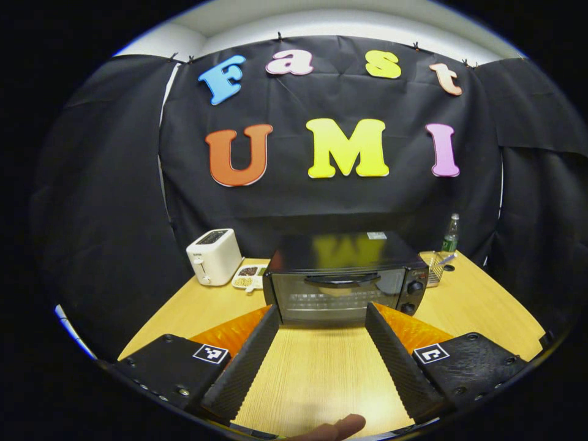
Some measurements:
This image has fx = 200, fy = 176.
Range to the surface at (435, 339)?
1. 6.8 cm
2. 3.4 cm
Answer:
1
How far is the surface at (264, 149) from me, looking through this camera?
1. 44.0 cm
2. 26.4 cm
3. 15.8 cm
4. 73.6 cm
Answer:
4
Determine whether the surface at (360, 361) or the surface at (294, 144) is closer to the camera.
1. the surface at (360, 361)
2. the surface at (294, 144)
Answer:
1
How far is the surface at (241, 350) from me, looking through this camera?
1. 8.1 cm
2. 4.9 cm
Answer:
1
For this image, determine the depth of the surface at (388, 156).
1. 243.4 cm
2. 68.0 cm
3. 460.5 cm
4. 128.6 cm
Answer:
2
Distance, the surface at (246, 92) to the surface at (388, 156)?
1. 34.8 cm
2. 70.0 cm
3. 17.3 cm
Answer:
2
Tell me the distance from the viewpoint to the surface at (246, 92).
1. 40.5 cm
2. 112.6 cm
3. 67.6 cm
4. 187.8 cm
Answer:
3
